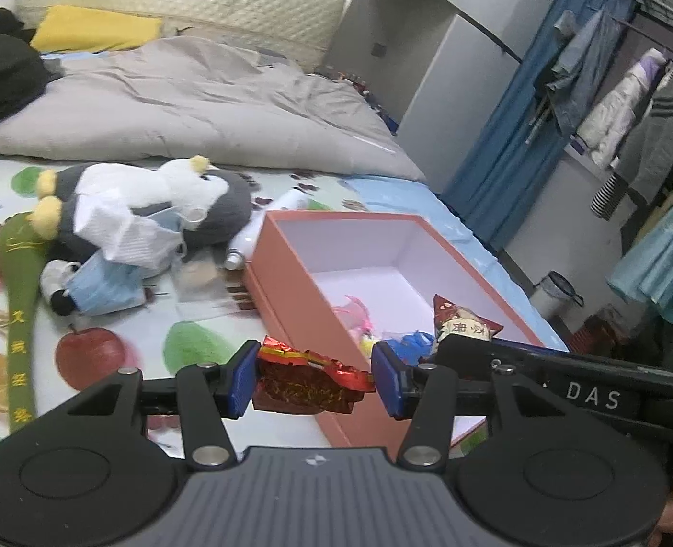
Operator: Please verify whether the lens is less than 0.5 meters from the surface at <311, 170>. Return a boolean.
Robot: false
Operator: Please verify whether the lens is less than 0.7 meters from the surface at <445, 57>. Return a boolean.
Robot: false
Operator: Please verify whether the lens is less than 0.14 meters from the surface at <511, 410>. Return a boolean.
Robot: true
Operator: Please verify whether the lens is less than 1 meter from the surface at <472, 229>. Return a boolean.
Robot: false
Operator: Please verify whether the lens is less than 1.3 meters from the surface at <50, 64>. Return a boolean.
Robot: true
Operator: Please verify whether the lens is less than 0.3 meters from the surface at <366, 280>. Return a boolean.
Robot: false
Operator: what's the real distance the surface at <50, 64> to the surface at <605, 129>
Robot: 2.202 meters
